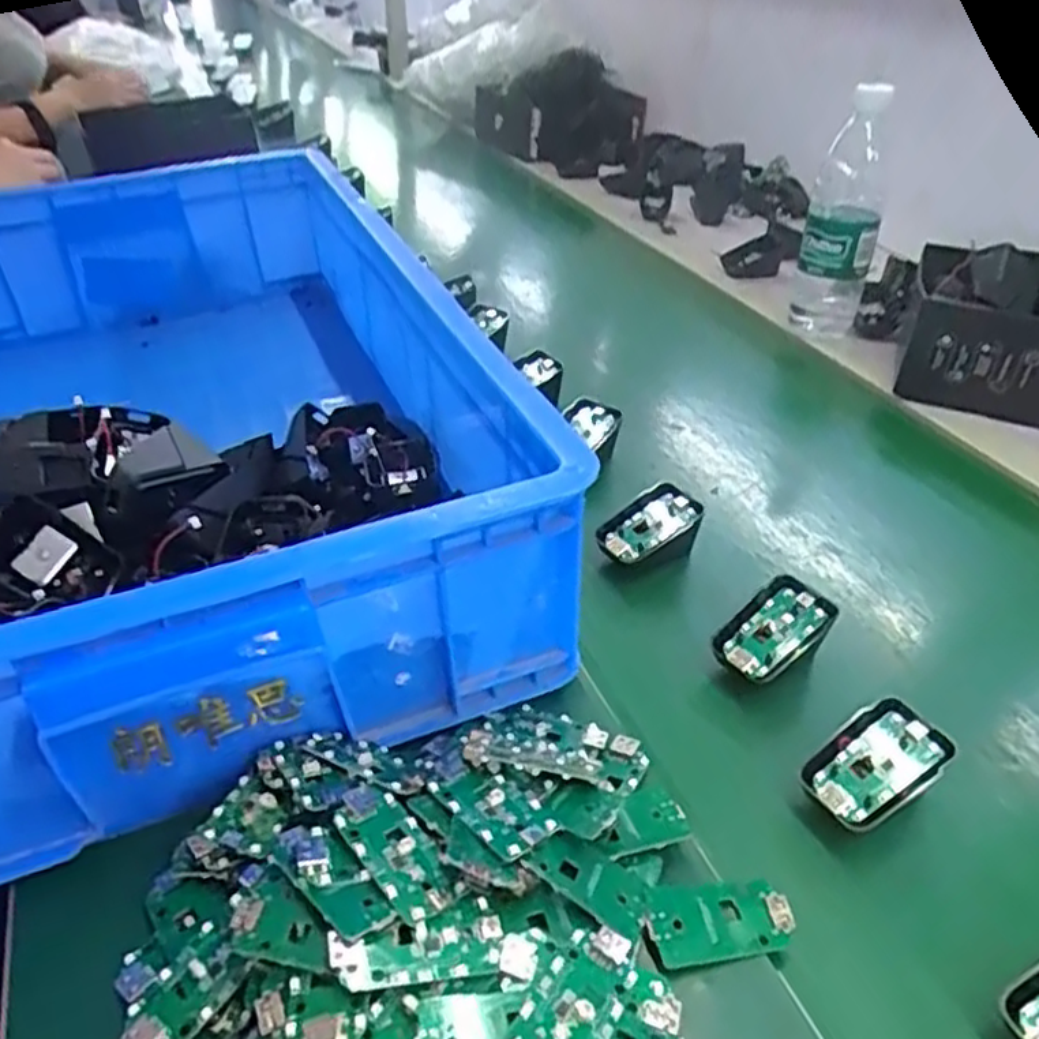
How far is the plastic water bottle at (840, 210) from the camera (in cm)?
81.6
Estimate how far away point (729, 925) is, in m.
0.360
